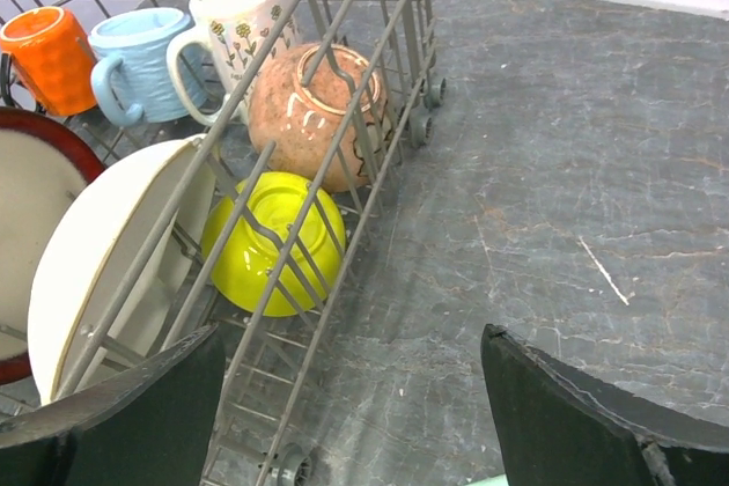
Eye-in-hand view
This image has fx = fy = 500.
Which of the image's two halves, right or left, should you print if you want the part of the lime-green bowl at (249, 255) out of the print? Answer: right
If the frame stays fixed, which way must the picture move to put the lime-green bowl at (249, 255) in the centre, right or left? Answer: right
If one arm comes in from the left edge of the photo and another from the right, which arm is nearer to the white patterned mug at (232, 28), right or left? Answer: left
